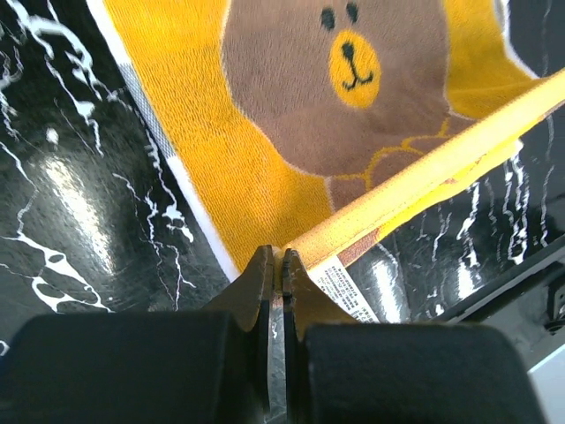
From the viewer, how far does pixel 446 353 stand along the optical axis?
0.03m

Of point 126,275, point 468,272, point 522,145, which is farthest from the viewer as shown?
point 468,272

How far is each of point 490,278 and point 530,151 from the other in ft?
0.41

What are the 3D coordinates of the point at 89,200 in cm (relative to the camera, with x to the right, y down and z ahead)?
(-10.5, -0.8, 18.4)

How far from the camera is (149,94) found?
0.575 ft

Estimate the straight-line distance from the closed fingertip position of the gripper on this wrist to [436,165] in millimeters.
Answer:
82

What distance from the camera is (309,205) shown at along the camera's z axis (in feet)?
0.68

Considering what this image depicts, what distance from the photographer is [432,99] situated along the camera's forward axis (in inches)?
9.15

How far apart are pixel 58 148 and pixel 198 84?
0.08 meters

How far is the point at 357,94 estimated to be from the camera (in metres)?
0.21

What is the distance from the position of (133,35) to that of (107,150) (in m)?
0.06

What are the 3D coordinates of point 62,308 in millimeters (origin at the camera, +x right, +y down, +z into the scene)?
(-127, 54, 195)

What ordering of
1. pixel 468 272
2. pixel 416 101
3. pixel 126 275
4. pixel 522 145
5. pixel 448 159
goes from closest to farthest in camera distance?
pixel 448 159
pixel 126 275
pixel 416 101
pixel 522 145
pixel 468 272

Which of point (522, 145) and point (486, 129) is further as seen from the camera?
point (522, 145)

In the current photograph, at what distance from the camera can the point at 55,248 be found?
0.606 ft

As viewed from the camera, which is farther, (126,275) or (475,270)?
(475,270)

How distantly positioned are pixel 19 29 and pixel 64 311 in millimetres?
145

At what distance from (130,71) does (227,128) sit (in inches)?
2.18

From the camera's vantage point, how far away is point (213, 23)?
0.573 feet

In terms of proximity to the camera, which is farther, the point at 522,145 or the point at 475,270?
the point at 475,270

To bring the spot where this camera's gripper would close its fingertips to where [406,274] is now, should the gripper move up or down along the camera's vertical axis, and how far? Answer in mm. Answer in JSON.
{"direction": "down", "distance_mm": 31}

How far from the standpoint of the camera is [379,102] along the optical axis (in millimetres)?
219

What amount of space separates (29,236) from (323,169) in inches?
6.54

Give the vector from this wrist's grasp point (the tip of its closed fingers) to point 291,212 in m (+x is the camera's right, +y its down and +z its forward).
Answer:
(0.007, -0.021, 0.056)

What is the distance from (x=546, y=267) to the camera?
1.209 feet

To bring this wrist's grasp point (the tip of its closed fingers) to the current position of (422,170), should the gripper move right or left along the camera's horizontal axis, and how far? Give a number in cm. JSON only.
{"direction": "right", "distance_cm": 6.4}

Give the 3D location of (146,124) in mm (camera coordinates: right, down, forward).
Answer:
(-74, -49, 184)
